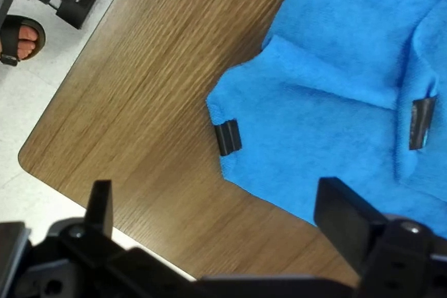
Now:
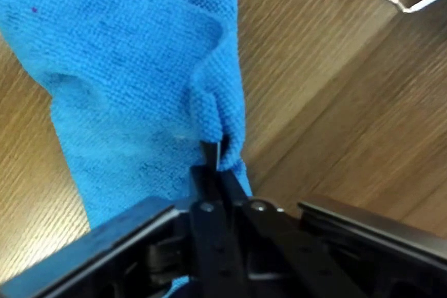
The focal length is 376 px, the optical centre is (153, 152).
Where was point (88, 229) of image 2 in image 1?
hidden
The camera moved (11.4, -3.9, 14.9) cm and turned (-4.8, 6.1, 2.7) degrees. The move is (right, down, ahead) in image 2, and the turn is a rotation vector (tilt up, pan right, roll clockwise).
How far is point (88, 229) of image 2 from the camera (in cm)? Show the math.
Match in image 1: hidden, so can't triangulate
Estimated depth ≈ 24.6 cm
